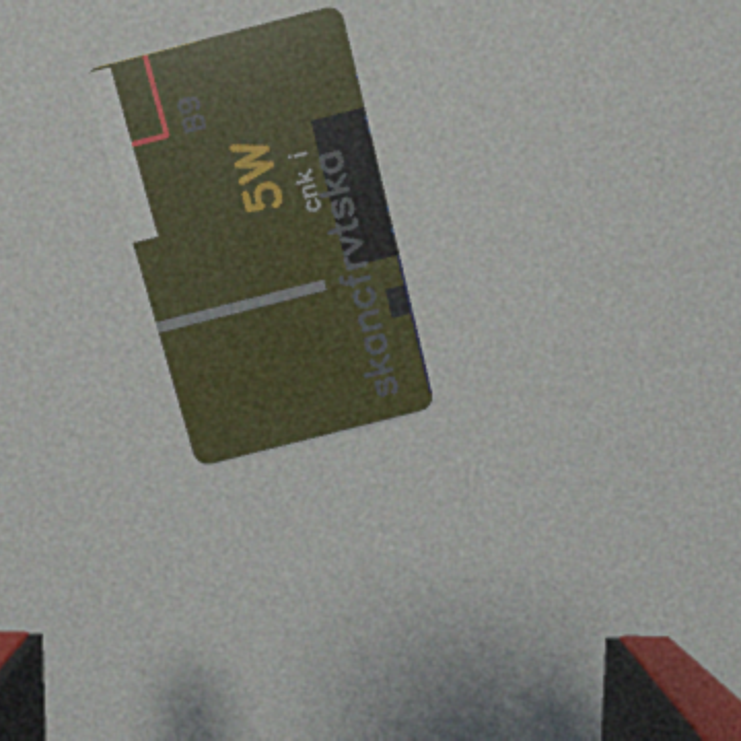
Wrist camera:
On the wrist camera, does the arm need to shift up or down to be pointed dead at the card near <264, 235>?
Up.

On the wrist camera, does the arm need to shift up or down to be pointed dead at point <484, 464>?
Up.

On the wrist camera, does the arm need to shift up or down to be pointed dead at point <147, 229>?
Up.

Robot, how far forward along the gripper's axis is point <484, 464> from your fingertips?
Roughly 7.4 centimeters.

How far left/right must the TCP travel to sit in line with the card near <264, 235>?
1.3 centimeters left.

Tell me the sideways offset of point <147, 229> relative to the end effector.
3.7 centimeters left.

